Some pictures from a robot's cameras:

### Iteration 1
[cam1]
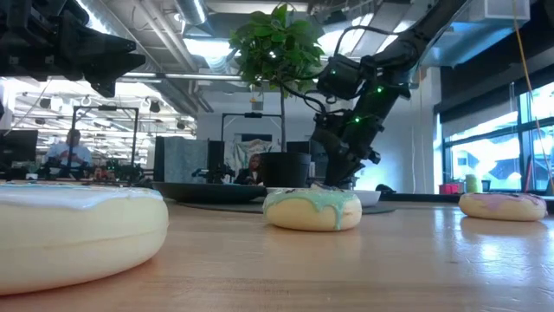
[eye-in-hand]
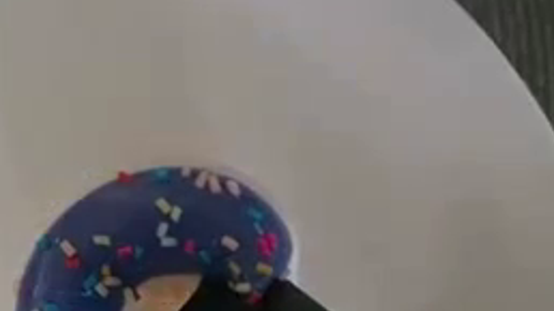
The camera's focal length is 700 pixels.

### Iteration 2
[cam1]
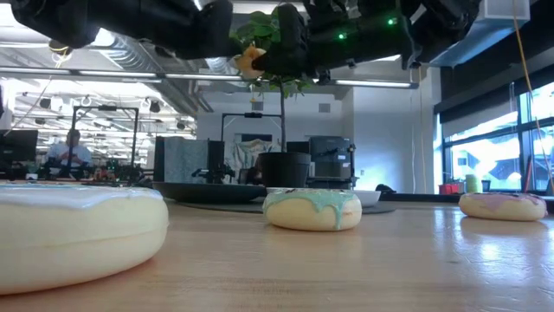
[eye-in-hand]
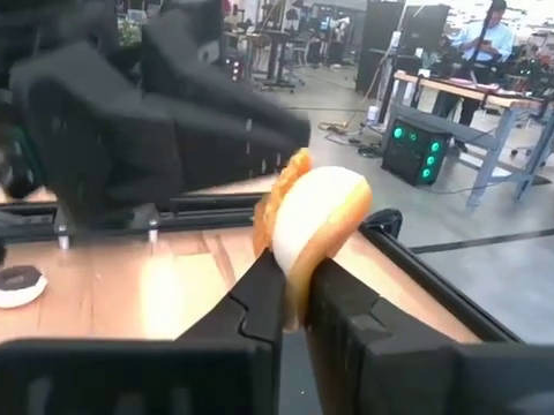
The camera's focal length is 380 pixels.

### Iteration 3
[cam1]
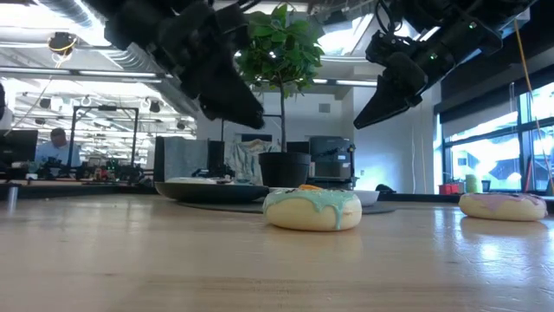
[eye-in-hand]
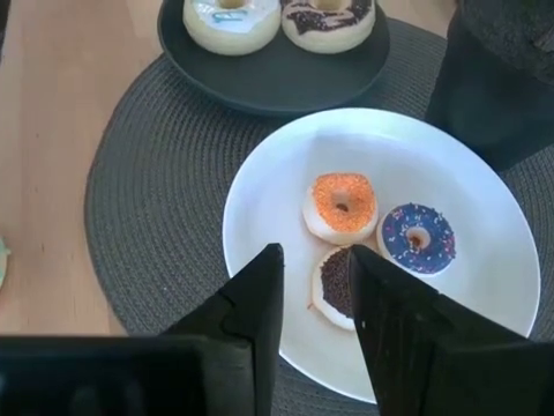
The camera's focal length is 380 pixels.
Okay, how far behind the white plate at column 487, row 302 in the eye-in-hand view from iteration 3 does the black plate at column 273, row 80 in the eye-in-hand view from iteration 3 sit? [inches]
Around 3.3 inches
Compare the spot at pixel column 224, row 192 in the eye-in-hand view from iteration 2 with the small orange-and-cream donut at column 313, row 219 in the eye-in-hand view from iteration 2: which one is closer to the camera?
The small orange-and-cream donut at column 313, row 219 in the eye-in-hand view from iteration 2
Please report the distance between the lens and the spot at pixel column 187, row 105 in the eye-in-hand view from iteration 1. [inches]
Around 5.6 inches
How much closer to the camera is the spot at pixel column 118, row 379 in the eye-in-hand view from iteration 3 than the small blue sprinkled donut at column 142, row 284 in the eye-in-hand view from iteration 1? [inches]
2.8 inches
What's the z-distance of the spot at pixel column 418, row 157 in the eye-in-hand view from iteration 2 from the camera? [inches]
Around 129.3 inches
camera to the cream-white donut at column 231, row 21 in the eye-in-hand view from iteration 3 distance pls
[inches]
Around 11.5 inches
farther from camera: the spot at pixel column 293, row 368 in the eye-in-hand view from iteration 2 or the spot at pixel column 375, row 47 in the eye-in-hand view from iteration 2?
The spot at pixel column 375, row 47 in the eye-in-hand view from iteration 2
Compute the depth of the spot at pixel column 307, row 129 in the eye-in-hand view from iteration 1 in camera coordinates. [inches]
Around 5.6 inches
